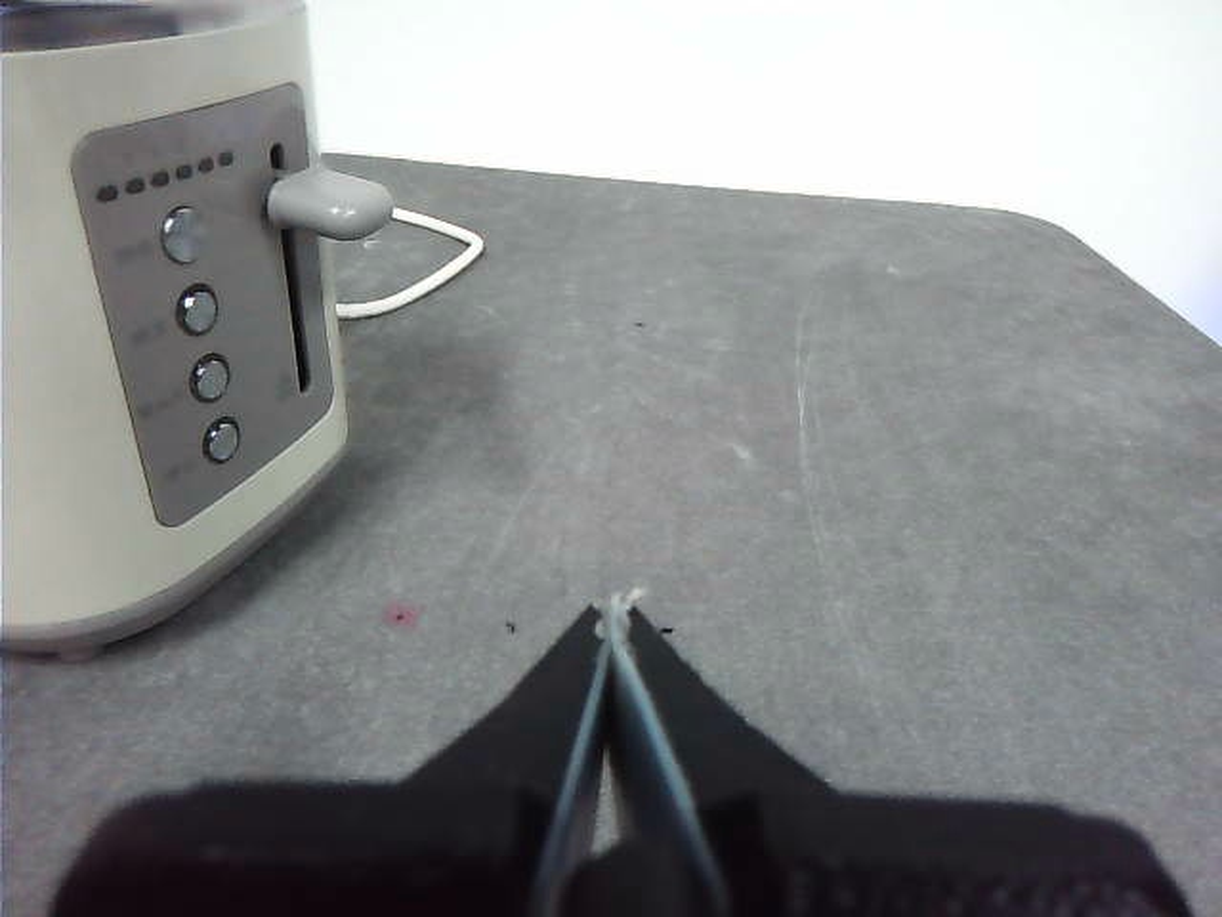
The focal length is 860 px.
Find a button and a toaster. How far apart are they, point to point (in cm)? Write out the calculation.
Button: at (184, 224), depth ≈ 22.0 cm
Toaster: at (176, 415), depth ≈ 23.5 cm
Difference in the image plane ≈ 4.9 cm
Depth difference = 23.5 - 22.0 = 1.5 cm
Straight-line distance = sqrt(difference in the image plane^2 + depth difference^2) = sqrt(4.9^2 + 1.5^2) = 5.1 cm
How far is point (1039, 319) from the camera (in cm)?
55.2
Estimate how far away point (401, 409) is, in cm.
39.5
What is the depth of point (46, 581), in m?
0.23
